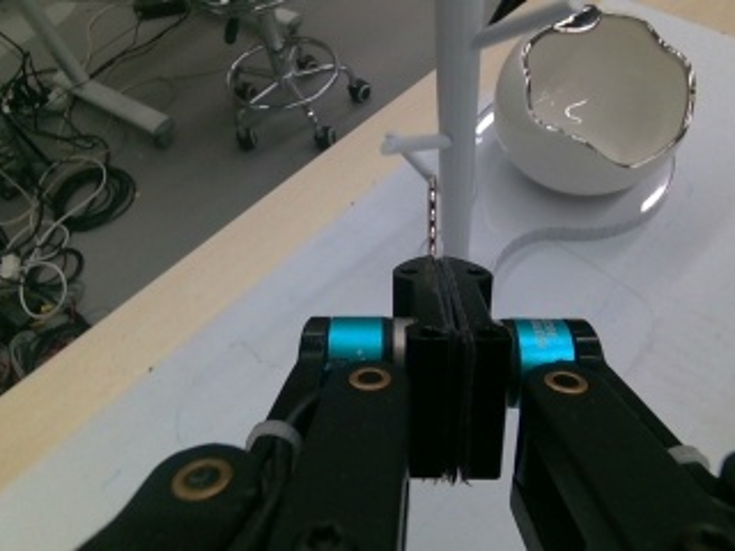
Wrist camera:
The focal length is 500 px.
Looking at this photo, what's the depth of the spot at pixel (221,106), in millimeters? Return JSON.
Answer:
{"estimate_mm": 1571}
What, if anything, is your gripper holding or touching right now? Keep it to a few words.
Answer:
A thin, silvery chain-like strip
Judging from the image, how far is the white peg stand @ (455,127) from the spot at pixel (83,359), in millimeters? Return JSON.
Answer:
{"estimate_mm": 329}
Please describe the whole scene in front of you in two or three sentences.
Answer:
A black gripper with bright blue cylindrical parts reaches over a pale table with a light wooden edge, its jaws closed in front of a white stand with short pegs. Behind the stand's post is a white, rounded bowl with a wavy, silvery rim. Beyond the table, the grey floor holds a wheeled stool base and a tangle of cables.
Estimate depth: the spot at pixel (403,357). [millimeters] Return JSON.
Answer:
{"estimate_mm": 87}
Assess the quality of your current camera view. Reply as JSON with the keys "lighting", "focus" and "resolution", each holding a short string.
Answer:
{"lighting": "fairly even indoor light, with bright reflections on shiny surfaces", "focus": "slightly soft overall, but objects are recognisable", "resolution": "low, with fine details unclear"}
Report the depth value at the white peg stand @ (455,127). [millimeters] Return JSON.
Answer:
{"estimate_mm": 249}
